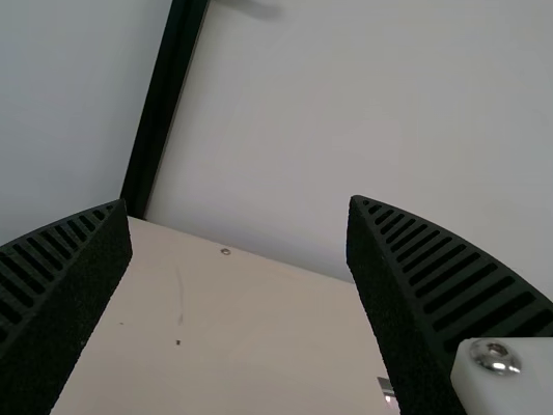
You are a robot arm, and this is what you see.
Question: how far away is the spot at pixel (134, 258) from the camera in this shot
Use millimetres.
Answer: Around 498 millimetres.

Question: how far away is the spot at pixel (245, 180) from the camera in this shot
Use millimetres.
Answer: Around 626 millimetres.

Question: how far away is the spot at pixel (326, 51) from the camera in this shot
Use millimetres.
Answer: Around 569 millimetres.

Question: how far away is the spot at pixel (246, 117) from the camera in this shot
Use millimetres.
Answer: Around 592 millimetres.

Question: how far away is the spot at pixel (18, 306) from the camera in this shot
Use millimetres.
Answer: Around 83 millimetres.

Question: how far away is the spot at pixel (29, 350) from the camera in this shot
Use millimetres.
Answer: Around 81 millimetres.

